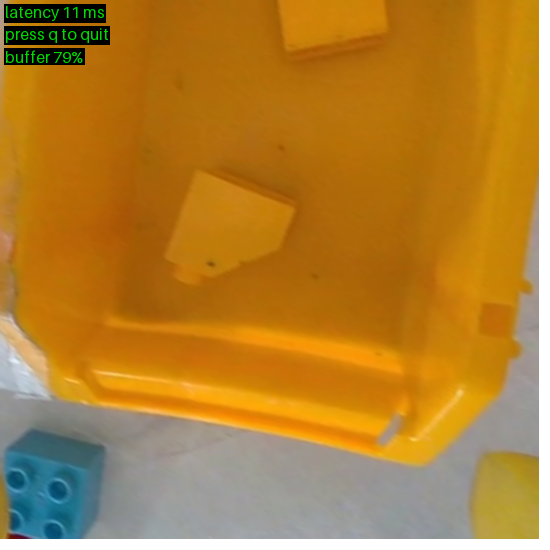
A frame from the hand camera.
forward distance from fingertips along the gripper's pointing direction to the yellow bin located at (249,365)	0.090 m.
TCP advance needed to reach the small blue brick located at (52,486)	0.093 m.
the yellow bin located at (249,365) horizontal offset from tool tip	Right 0.005 m.
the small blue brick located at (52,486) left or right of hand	Left.
